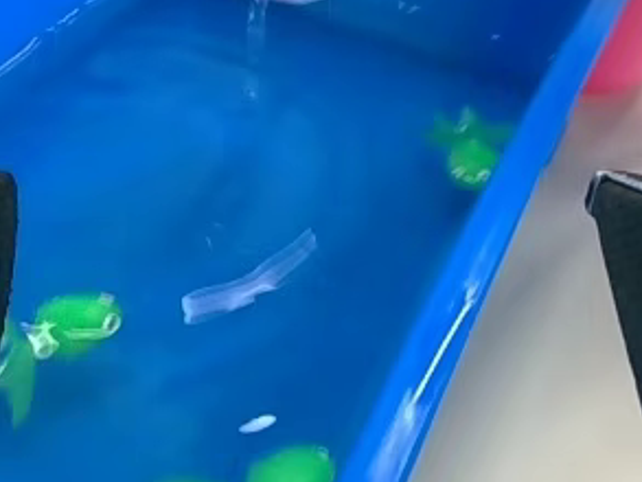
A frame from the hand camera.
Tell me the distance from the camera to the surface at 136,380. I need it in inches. 8.9 inches.
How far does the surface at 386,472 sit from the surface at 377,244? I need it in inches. 5.4 inches.
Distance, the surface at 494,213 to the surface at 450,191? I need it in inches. 4.1 inches.
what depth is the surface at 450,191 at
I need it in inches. 12.0 inches.
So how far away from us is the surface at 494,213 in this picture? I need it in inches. 7.9 inches.
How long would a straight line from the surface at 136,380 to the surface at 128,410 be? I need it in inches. 0.4 inches.
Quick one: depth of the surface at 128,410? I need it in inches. 8.6 inches.
